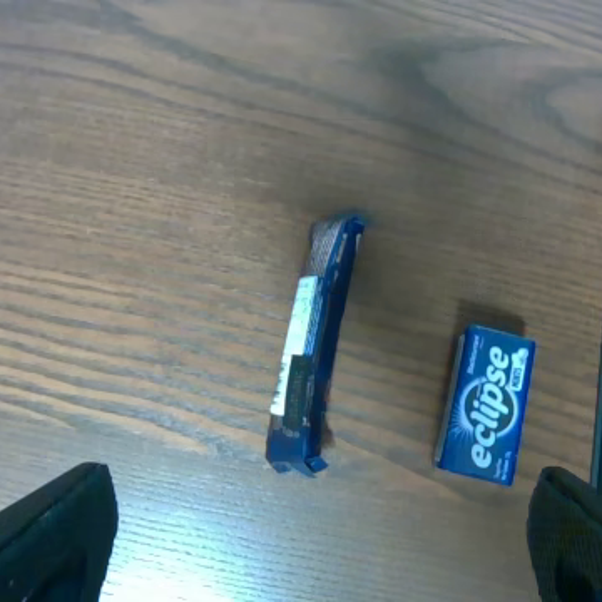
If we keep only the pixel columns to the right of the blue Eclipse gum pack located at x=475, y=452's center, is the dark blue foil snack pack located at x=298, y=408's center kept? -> no
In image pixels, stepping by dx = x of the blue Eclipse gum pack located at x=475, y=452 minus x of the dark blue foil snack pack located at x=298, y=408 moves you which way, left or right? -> right
